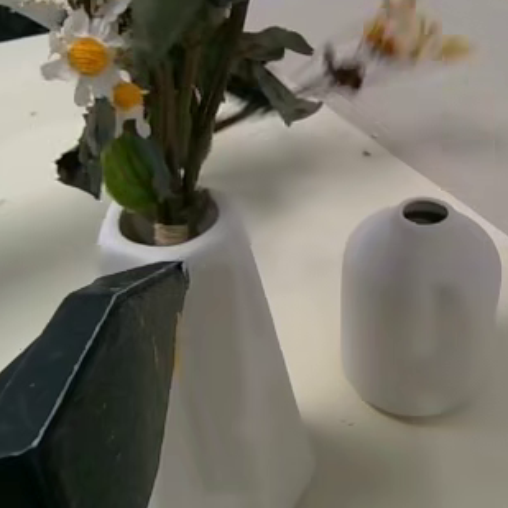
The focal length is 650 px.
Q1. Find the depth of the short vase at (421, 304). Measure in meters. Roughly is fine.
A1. 0.26 m

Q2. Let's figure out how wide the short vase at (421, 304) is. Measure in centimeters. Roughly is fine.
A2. 7 cm

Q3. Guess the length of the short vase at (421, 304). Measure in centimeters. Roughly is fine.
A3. 10 cm

